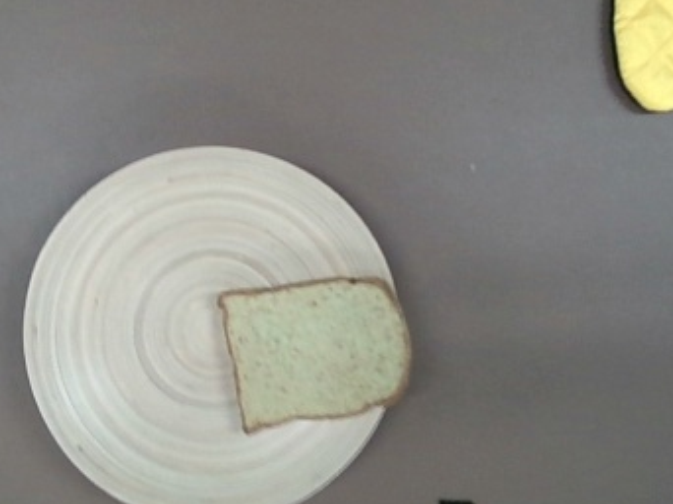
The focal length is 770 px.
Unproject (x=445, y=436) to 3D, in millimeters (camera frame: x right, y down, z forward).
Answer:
(93, 159, 672)

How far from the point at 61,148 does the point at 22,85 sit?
0.200ft

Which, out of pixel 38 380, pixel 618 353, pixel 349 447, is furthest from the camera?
pixel 618 353

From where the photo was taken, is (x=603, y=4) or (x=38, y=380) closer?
(x=38, y=380)

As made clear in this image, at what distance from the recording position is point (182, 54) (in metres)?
0.629

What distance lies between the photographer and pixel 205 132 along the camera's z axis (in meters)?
0.637

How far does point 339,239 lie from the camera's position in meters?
0.641

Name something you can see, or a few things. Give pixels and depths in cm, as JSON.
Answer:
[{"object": "toast", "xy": [315, 353], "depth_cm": 62.4}, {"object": "plate", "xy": [124, 365], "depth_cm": 62.0}]

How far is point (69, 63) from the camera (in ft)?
2.017

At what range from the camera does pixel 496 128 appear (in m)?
0.671

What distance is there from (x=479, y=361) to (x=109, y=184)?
349mm

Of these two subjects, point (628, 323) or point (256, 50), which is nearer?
point (256, 50)

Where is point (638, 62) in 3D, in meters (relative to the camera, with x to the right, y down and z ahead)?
(0.252, -0.160, 0.669)

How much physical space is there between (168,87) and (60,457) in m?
0.326

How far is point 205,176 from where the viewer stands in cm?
62.4

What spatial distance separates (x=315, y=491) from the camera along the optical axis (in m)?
0.649

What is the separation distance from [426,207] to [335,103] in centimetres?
11.8

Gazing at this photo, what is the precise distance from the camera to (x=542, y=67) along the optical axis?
2.214ft
